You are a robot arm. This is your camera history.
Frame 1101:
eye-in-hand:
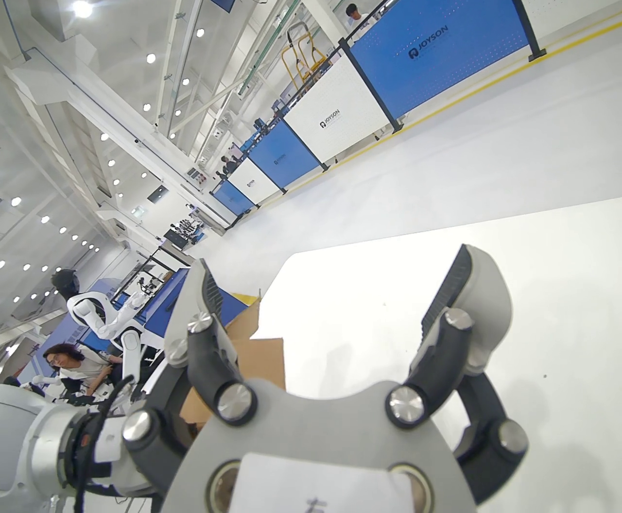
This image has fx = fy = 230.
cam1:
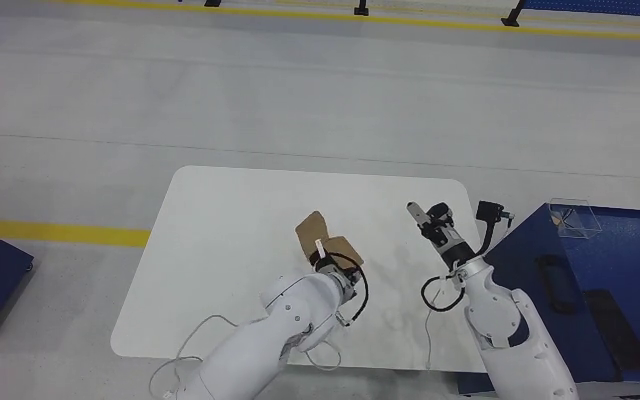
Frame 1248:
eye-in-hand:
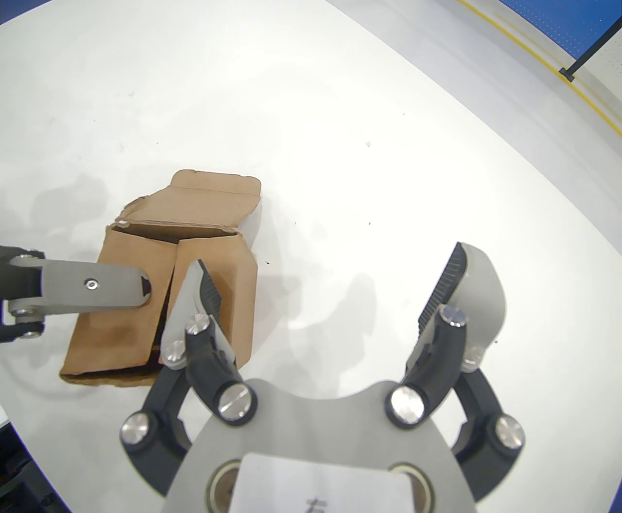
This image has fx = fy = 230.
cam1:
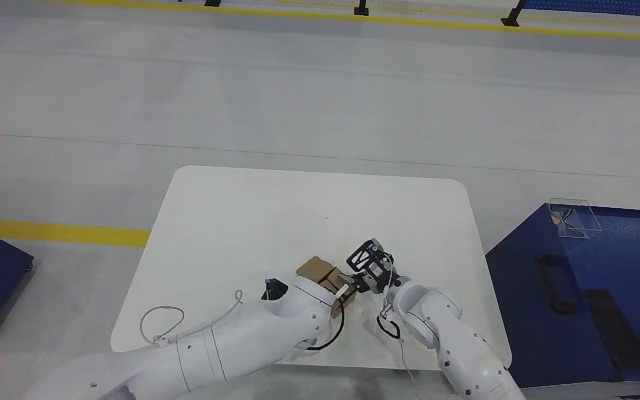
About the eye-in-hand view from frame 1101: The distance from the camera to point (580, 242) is 11.9 in.
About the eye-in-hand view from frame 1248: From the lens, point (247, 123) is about 10.3 in away.
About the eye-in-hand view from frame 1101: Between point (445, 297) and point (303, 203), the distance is 136.4 in.
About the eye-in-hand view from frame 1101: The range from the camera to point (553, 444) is 7.9 in.
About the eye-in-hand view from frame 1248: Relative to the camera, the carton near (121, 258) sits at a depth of 5.0 in.
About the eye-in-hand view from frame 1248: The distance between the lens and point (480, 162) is 12.1 in.
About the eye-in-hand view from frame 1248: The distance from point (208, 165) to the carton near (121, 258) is 5.6 in.
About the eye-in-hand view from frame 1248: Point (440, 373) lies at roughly 2.5 in from the camera.
